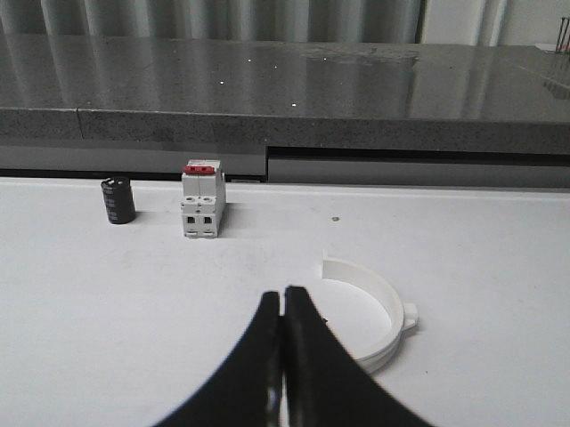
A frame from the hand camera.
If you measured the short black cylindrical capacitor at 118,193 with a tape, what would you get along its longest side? About 2.0 in.
